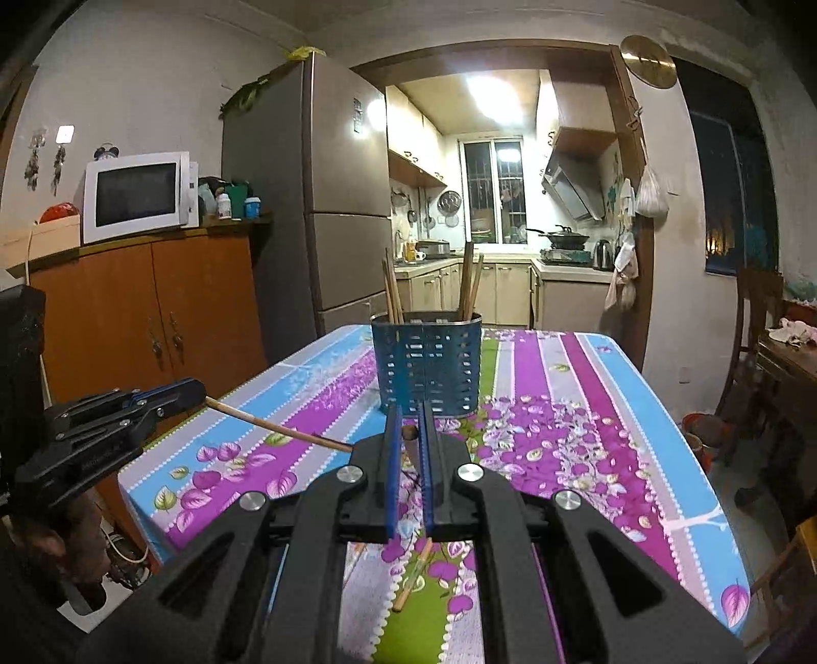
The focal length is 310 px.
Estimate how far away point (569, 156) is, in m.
1.859
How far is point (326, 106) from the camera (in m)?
0.920
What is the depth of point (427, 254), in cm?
319.8
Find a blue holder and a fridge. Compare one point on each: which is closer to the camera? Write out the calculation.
Blue holder: pixel (427, 358), depth ≈ 41.4 cm
Fridge: pixel (310, 148), depth ≈ 91.2 cm
Compare the depths: 41.4 < 91.2
Answer: blue holder
